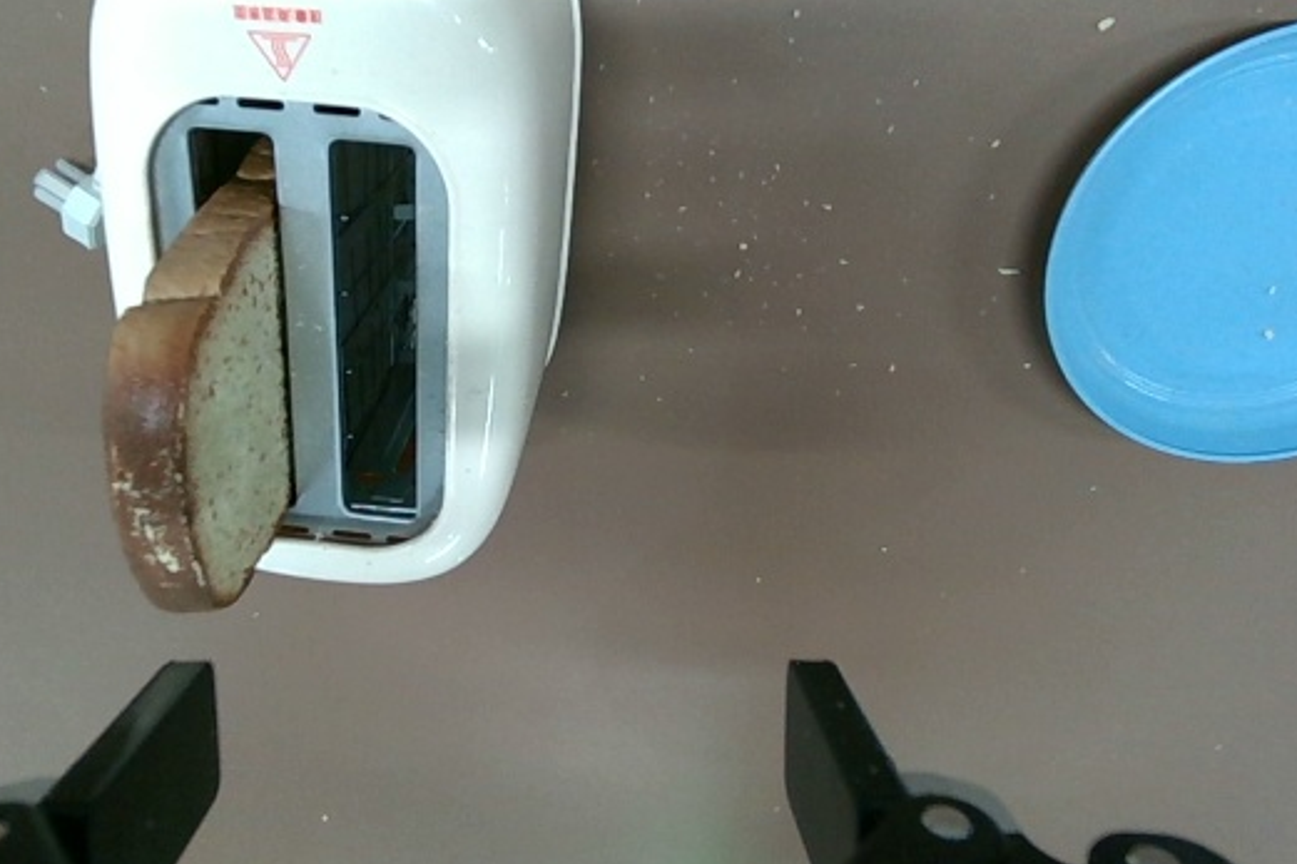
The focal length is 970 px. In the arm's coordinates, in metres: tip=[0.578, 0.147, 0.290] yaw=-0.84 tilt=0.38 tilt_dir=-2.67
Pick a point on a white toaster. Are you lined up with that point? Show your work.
White toaster: pixel (377, 21)
Where the gripper would land: (605, 165)
Gap right in the picture: about -0.050 m
Gap up in the picture: about 0.088 m
Picture right, in the arm's axes = (cos(yaw), sin(yaw)) = (cos(-0.84), sin(-0.84)) = (0.667, -0.745)
Picture up, in the arm's axes = (-sin(yaw), cos(yaw)) = (0.745, 0.667)
Move = gap right * picture right + gap up * picture up = -0.050 * (0.667, -0.745) + 0.088 * (0.745, 0.667) = (0.032, 0.096) m
Goal = tip + move = (0.578, 0.147) + (0.032, 0.096) = (0.610, 0.243) m
Distance to move = sqrt(0.032^2 + 0.096^2) = 0.101 m
Lined up (within 0.02 m)? 0.101 >= 0.02, so no
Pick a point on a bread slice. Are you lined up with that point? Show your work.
Bread slice: pixel (195, 382)
Where the gripper would land: (605, 165)
Gap right in the picture: about -0.086 m
Gap up in the picture: about 0.014 m (measured parallel to the ground, though from here the point appears below the landing spot)
Picture right, in the arm's axes = (cos(yaw), sin(yaw)) = (cos(-0.84), sin(-0.84)) = (0.667, -0.745)
Picture up, in the arm's axes = (-sin(yaw), cos(yaw)) = (0.745, 0.667)
Move = gap right * picture right + gap up * picture up = -0.086 * (0.667, -0.745) + 0.014 * (0.745, 0.667) = (-0.047, 0.073) m
Goal = tip + move = (0.578, 0.147) + (-0.047, 0.073) = (0.531, 0.220) m
Distance to move = sqrt((-0.047)^2 + 0.073^2) = 0.087 m
Lined up (within 0.02 m)? 0.087 >= 0.02, so no
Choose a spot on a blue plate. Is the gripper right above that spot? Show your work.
Blue plate: pixel (1201, 250)
Where the gripper would land: (605, 165)
Gap right in the picture: about 0.260 m
Gap up in the picture: about -0.035 m
Picture right, in the arm's axes = (cos(yaw), sin(yaw)) = (cos(-0.84), sin(-0.84)) = (0.667, -0.745)
Picture up, in the arm's axes = (-sin(yaw), cos(yaw)) = (0.745, 0.667)
Move = gap right * picture right + gap up * picture up = 0.260 * (0.667, -0.745) + (-0.035) * (0.745, 0.667) = (0.147, -0.217) m
Goal = tip + move = (0.578, 0.147) + (0.147, -0.217) = (0.725, -0.070) m
Distance to move = sqrt(0.147^2 + (-0.217)^2) = 0.262 m
Lined up (within 0.02 m)? 0.262 >= 0.02, so no
